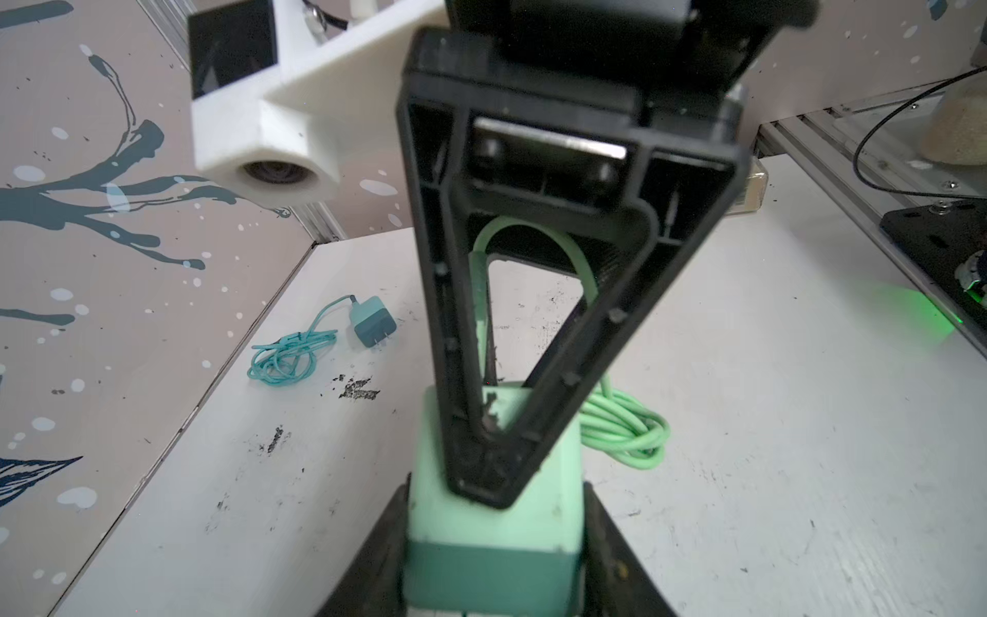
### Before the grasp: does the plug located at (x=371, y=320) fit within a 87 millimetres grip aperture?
Yes

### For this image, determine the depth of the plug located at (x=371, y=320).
39.1 centimetres

